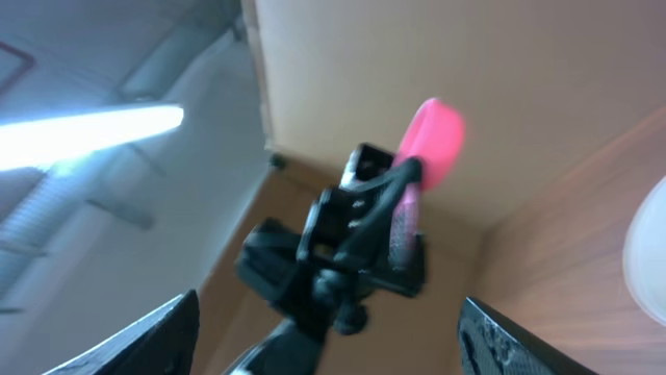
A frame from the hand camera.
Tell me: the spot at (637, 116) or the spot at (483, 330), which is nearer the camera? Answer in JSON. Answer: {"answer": "spot at (483, 330)"}
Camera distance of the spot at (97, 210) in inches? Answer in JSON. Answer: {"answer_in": 73.3}
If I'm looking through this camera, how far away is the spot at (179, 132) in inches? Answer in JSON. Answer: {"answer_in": 88.5}
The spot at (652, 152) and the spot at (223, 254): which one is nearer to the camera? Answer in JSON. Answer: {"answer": "spot at (652, 152)"}
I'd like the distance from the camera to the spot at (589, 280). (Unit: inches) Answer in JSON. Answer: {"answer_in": 20.3}
